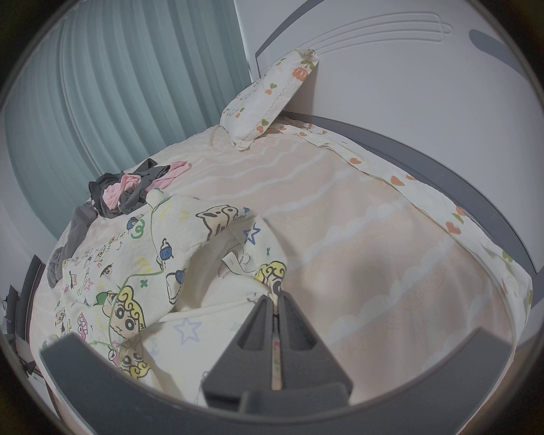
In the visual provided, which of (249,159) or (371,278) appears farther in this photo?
(249,159)

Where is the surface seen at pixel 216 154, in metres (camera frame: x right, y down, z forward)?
(-0.167, -0.191, 0.407)

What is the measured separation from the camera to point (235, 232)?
0.14 meters

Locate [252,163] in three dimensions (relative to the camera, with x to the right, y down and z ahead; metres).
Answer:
(-0.045, -0.124, 0.322)

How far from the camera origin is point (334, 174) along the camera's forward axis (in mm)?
209

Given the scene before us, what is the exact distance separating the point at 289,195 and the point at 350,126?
0.33m

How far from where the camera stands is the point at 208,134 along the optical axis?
65.1cm

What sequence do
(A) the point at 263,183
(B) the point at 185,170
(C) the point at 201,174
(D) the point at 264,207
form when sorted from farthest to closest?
(B) the point at 185,170 > (C) the point at 201,174 > (A) the point at 263,183 > (D) the point at 264,207

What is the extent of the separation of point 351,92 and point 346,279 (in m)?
0.44

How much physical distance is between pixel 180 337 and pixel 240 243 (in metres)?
0.10

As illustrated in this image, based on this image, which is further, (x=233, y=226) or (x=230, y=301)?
(x=233, y=226)

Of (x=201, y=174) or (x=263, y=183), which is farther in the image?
(x=201, y=174)

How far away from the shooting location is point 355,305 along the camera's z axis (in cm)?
9.6

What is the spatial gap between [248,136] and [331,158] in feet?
0.99

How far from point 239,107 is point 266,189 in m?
0.49

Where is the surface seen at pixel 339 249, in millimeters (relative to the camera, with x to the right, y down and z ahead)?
(64, 31, 130)

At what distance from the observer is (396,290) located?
0.305 feet

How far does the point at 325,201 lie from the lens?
0.589 feet

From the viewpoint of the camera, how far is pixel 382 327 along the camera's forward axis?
0.08 m

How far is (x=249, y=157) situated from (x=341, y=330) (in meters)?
0.37

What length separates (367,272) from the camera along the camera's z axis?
11.1 centimetres

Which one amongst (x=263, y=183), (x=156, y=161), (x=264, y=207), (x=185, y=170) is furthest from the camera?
(x=156, y=161)

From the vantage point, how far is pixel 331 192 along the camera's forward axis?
18.5 cm
